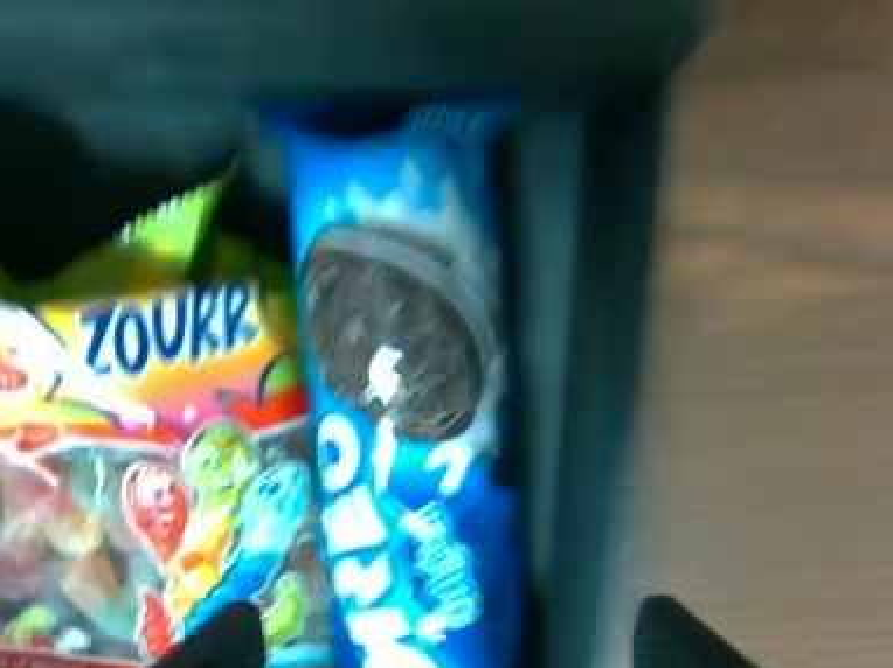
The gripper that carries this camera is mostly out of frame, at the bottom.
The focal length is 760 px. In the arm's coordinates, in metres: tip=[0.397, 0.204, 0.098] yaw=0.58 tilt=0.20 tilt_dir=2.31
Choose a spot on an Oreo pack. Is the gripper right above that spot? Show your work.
Oreo pack: pixel (396, 468)
Spot straight below the gripper: (451, 473)
Gap right in the image ≈ -0.011 m
Gap up in the image ≈ 0.001 m
Image right, in the arm's axes = (cos(yaw), sin(yaw)) = (cos(0.58), sin(0.58)) = (0.836, 0.548)
Image up, in the arm's axes = (-sin(yaw), cos(yaw)) = (-0.548, 0.836)
Move = gap right × image right + gap up × image up = -0.011 × (0.836, 0.548) + 0.001 × (-0.548, 0.836) = (-0.010, -0.005) m
Target = tip + move = (0.397, 0.204) + (-0.010, -0.005) = (0.387, 0.199) m
Length of the move = √((-0.010)² + (-0.005)²) = 0.011 m
Lined up (within 0.02 m)? 0.011 < 0.02, so yes
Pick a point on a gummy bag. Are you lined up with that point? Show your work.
Gummy bag: pixel (50, 468)
Spot straight below the gripper: (451, 473)
Gap right in the image ≈ -0.087 m
Gap up in the image ≈ -0.001 m
Image right, in the arm's axes = (cos(yaw), sin(yaw)) = (cos(0.58), sin(0.58)) = (0.836, 0.548)
Image up, in the arm's axes = (-sin(yaw), cos(yaw)) = (-0.548, 0.836)
Move = gap right × image right + gap up × image up = -0.087 × (0.836, 0.548) + (-0.001) × (-0.548, 0.836) = (-0.072, -0.049) m
Target = tip + move = (0.397, 0.204) + (-0.072, -0.049) = (0.325, 0.155) m
Length of the move = √((-0.072)² + (-0.049)²) = 0.087 m
Lined up (within 0.02 m)? 0.087 ≥ 0.02, so no
